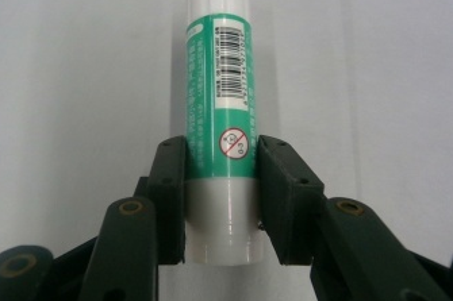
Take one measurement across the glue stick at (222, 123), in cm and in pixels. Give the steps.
Physical size ≈ 2.1 cm
Edges: (186, 124), (254, 123)
Apparent size = √((254 - 186)² + (124 - 123)²) = 68 px
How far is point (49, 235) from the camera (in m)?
0.123
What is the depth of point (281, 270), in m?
0.119
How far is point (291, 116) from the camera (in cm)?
13.2
